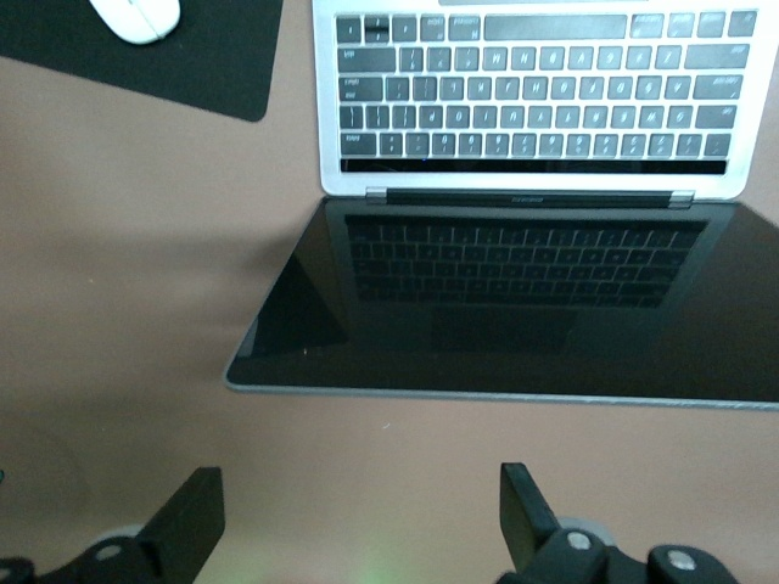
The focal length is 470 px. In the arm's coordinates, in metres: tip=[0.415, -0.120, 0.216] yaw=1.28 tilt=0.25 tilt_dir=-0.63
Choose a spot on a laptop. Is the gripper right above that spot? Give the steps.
Laptop: pixel (533, 163)
Spot straight below the gripper: (403, 285)
Offset right in the image ~ 0.093 m
Offset up in the image ~ 0.093 m
Image right, in the arm's axes = (cos(yaw), sin(yaw)) = (cos(1.28), sin(1.28)) = (0.287, 0.958)
Image up, in the arm's axes = (-sin(yaw), cos(yaw)) = (-0.958, 0.287)
Move = offset right * image right + offset up * image up = 0.093 * (0.287, 0.958) + 0.093 * (-0.958, 0.287) = (-0.062, 0.116) m
Goal = tip + move = (0.415, -0.120) + (-0.062, 0.116) = (0.353, -0.004) m
Length of the move = sqrt((-0.062)**2 + 0.116**2) = 0.132 m
Lined up (within 0.02 m)? 0.132 >= 0.02, so no
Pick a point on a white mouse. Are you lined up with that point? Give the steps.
White mouse: pixel (136, 21)
Spot straight below the gripper: (403, 285)
Offset right in the image ~ -0.179 m
Offset up in the image ~ 0.191 m
Image right, in the arm's axes = (cos(yaw), sin(yaw)) = (cos(1.28), sin(1.28)) = (0.287, 0.958)
Image up, in the arm's axes = (-sin(yaw), cos(yaw)) = (-0.958, 0.287)
Move = offset right * image right + offset up * image up = -0.179 * (0.287, 0.958) + 0.191 * (-0.958, 0.287) = (-0.234, -0.117) m
Goal = tip + move = (0.415, -0.120) + (-0.234, -0.117) = (0.181, -0.237) m
Length of the move = sqrt((-0.234)**2 + (-0.117)**2) = 0.262 m
Lined up (within 0.02 m)? 0.262 >= 0.02, so no
